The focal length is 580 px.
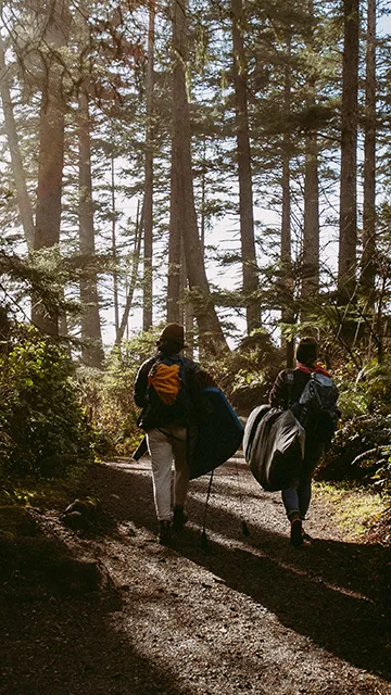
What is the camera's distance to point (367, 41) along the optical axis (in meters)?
21.7

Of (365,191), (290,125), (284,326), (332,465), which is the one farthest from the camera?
(365,191)

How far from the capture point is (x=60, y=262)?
9.70 metres

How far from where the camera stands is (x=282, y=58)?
2202cm

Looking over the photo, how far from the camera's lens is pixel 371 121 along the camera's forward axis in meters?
18.3

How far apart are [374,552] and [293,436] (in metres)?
1.23

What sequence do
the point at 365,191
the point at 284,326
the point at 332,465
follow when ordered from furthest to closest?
the point at 365,191, the point at 284,326, the point at 332,465

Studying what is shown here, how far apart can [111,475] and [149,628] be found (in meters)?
4.63

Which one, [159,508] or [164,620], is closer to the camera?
[164,620]

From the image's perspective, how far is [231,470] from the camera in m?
10.4

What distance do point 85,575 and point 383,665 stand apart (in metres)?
2.12

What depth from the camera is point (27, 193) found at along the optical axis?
23.5 meters

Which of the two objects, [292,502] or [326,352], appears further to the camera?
[326,352]

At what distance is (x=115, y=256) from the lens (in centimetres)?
1462

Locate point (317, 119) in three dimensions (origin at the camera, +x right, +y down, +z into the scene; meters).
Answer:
(3.23, -6.01, 15.41)

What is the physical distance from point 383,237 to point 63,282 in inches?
203

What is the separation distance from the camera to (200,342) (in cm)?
1653

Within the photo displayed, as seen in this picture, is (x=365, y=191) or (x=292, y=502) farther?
(x=365, y=191)

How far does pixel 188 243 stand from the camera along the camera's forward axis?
18.1 m

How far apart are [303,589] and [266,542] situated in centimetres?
119

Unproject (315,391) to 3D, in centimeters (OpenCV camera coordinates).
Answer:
(119, 44, 580)

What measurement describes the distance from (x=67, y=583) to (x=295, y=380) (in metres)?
2.97

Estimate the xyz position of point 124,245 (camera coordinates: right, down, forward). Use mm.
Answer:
(-4364, -6229, 35781)
